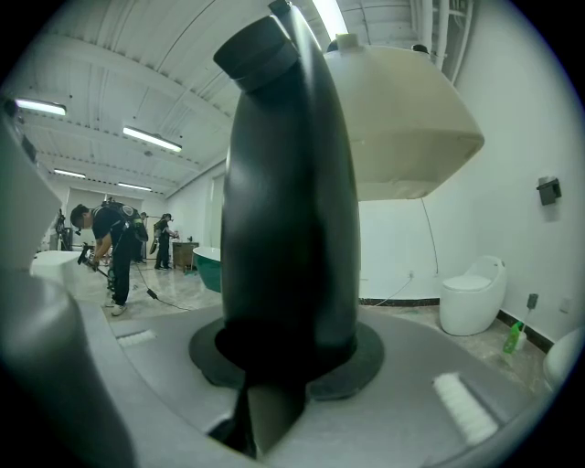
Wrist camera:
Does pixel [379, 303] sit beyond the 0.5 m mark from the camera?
Yep.
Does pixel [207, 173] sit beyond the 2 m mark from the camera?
Yep.
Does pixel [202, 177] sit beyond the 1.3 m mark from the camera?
Yep.
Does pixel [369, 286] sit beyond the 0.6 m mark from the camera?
Yep.
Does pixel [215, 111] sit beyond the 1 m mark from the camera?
Yep.
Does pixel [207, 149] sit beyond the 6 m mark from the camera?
Nope.
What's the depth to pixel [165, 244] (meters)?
2.97
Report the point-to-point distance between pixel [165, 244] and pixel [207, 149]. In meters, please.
2.70
